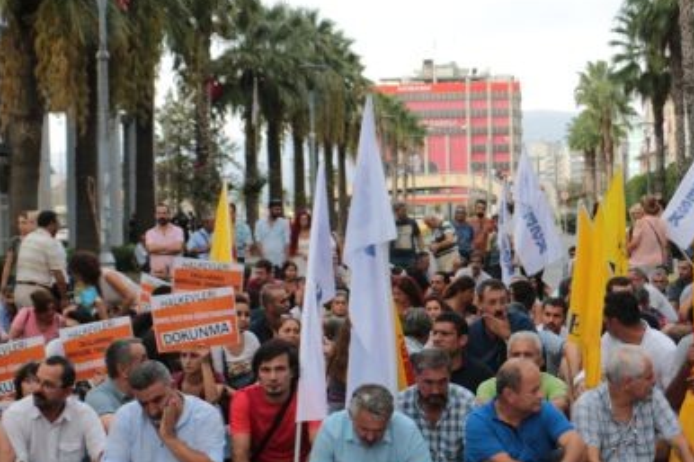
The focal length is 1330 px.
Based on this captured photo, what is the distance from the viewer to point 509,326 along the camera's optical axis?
35.3 feet

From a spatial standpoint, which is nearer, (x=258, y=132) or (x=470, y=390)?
(x=470, y=390)

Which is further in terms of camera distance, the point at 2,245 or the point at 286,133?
the point at 286,133

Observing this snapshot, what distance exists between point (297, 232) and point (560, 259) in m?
8.07

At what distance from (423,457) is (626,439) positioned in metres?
1.25

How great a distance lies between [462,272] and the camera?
48.6ft

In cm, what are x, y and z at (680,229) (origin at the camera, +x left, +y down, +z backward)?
(-340, -2, -1337)

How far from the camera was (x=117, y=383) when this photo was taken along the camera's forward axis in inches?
360

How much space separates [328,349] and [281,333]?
0.93 m

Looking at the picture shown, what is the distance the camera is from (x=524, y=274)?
17513 mm

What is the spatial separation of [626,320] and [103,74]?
63.5ft

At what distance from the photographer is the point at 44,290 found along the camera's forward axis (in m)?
11.0

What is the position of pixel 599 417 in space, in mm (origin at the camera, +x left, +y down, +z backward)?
(-1524, 1133, -7950)

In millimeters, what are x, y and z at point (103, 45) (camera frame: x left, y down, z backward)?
(4663, -3583, -26663)

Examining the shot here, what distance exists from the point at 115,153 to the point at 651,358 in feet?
114

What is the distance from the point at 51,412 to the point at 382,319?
6.89ft

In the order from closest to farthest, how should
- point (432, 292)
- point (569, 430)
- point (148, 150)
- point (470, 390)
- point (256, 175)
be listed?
point (569, 430) < point (470, 390) < point (432, 292) < point (148, 150) < point (256, 175)

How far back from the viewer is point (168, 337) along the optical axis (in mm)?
10512

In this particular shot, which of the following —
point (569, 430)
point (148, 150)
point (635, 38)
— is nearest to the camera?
point (569, 430)

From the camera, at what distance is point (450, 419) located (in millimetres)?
8546

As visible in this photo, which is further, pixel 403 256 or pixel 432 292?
pixel 403 256

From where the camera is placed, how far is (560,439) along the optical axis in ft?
25.3

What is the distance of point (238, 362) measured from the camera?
11365 mm
